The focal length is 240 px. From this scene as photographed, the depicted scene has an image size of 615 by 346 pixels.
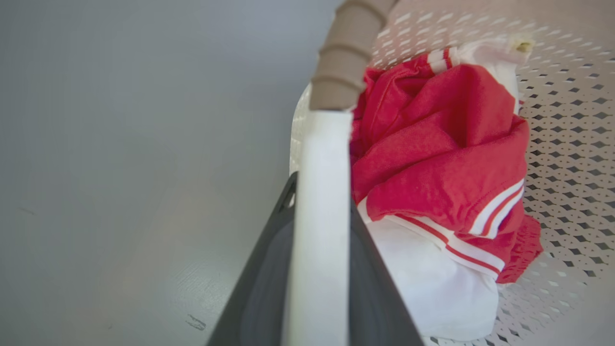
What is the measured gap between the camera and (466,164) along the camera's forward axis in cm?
12.3

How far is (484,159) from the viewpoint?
0.12 metres

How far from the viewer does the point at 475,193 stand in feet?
0.41

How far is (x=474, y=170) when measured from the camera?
0.12 metres

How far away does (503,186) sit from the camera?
12.8 cm

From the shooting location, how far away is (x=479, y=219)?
0.405ft

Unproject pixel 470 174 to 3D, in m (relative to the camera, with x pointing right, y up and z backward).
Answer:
(0.088, -0.005, -0.124)

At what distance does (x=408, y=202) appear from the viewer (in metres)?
0.13

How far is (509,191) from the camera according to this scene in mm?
130

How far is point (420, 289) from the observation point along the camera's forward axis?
0.486 ft
